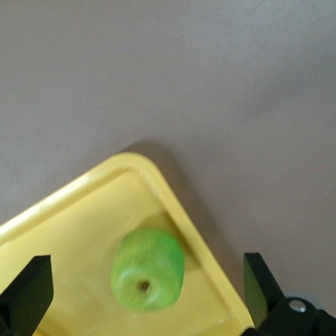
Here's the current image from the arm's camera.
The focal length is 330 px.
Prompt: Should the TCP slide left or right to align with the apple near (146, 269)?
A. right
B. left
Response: B

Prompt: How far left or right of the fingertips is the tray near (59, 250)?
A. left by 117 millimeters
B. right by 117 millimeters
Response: A

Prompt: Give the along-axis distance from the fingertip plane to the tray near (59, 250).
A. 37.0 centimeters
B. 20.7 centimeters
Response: B

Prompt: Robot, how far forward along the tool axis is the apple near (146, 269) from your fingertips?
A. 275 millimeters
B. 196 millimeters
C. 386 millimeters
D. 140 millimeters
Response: D

